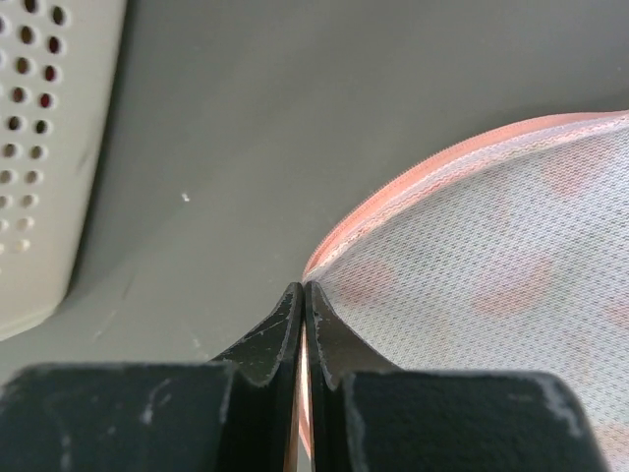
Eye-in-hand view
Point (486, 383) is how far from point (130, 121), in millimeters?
192mm
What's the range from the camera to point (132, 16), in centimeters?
17.2cm
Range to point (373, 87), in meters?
0.147m
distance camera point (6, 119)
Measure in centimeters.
13.3cm
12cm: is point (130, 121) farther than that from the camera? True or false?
true
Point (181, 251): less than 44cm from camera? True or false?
true
